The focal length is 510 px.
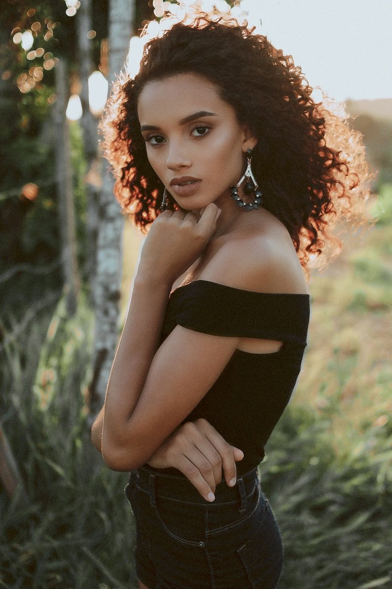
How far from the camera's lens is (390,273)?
9.02 meters

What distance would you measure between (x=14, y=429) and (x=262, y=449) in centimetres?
235

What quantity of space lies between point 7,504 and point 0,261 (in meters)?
3.48

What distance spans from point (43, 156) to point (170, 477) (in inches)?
198

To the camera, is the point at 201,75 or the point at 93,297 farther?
the point at 93,297

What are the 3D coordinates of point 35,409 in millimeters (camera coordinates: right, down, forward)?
(-1054, 749, 3363)

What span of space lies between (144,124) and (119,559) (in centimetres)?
207

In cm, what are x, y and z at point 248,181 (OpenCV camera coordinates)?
(15, -32, 145)

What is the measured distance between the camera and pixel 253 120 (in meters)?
1.44

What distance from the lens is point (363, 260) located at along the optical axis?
936 centimetres

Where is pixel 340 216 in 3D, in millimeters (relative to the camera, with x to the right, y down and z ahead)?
(520, -280, 1851)

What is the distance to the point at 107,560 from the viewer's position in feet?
8.16

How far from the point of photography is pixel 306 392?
13.3ft

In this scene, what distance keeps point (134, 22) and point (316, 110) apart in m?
2.37

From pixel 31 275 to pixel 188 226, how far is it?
4.74m

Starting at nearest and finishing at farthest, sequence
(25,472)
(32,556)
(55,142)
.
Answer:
1. (32,556)
2. (25,472)
3. (55,142)

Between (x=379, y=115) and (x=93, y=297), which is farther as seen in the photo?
(x=379, y=115)

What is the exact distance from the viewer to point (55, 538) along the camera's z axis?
2682mm

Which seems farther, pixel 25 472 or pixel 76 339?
pixel 76 339

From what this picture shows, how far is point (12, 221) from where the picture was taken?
571 cm

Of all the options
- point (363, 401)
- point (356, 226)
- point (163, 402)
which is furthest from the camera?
point (363, 401)

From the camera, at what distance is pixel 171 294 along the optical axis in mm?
1396

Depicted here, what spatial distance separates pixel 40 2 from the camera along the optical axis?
3361 millimetres
